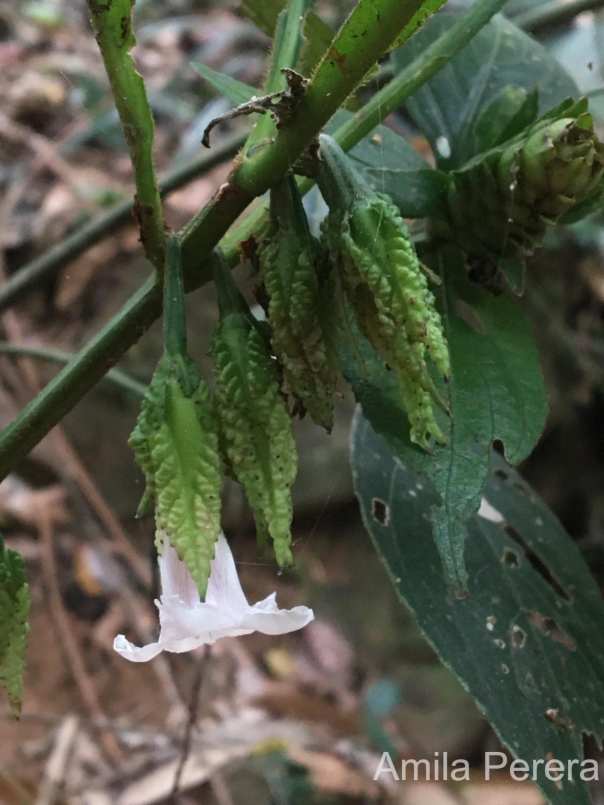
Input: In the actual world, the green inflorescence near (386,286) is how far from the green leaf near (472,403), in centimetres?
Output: My estimate is 4.3 centimetres.
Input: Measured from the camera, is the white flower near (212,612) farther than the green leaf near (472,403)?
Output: No.
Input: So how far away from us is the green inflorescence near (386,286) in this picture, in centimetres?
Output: I'd estimate 14.0 centimetres.
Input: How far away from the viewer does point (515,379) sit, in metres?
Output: 0.185 metres from the camera.
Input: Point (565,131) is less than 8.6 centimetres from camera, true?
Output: No.
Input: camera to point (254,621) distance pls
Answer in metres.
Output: About 0.139 metres from the camera.
